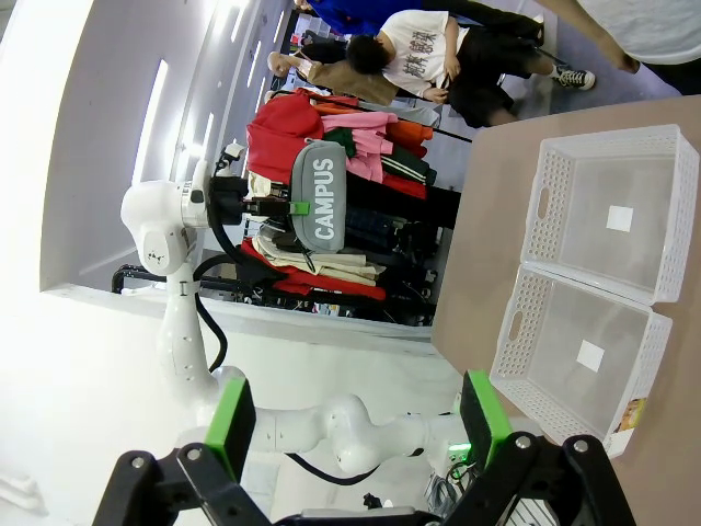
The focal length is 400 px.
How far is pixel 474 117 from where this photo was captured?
1864 millimetres

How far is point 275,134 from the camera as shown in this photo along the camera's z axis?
1.792 m

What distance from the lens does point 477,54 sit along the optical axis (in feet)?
5.348

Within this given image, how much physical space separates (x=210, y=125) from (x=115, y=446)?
4.018 meters

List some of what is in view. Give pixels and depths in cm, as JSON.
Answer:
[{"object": "baskets", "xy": [553, 175], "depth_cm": 60.1}]

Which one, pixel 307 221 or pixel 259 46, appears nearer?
pixel 307 221

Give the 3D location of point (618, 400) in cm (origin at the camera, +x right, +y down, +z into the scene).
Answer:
(35.8, 17.6, 43.8)

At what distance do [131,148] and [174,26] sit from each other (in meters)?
1.118

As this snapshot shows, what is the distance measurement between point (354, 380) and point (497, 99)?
1633mm

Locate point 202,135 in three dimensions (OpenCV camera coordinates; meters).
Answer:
(-1.841, -1.630, 4.357)

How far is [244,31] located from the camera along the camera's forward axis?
15.784ft

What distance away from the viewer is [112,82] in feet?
6.451

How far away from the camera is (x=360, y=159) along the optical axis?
1.845 meters

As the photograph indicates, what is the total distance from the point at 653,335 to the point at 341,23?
7.497 ft

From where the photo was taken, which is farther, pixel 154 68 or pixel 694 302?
pixel 154 68

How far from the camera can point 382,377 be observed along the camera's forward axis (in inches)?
81.22

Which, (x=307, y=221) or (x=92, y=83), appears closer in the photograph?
(x=307, y=221)

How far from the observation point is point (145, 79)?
2440mm
